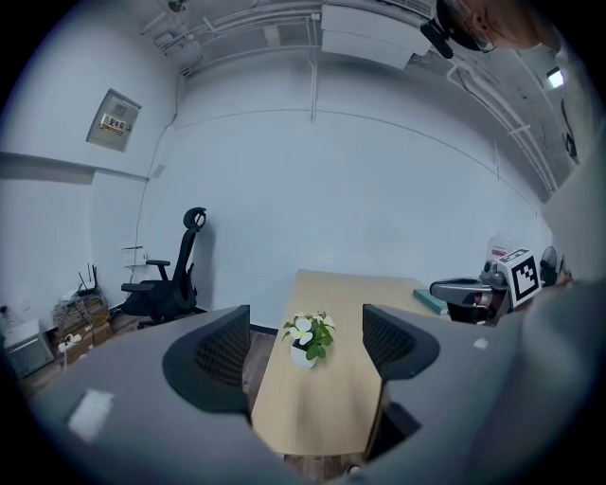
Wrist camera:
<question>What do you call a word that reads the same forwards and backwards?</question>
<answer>A palindrome</answer>
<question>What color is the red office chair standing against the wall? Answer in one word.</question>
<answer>Black</answer>
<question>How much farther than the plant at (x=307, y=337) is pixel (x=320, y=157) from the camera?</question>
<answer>Approximately 75.0 cm.</answer>
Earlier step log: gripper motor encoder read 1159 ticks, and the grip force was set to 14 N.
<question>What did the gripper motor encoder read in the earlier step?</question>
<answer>The gripper motor encoder read 1159 ticks.</answer>
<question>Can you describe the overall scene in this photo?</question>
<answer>A wide fisheye view shows a white-walled room with exposed pipes near the ceiling and a light wood table holding a small potted plant. A black office chair stands to the left near some boxes and cables, and a device with a black-and-white marker is on the right. Dark gripper fingers reach in from the bottom of the view.</answer>
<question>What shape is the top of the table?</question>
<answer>Long and rectangular</answer>
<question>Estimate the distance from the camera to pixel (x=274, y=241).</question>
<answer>Approximately 110.6 cm.</answer>
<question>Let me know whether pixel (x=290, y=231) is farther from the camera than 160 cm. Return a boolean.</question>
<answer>False</answer>
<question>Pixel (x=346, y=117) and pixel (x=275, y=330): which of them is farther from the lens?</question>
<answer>Pixel (x=275, y=330).</answer>
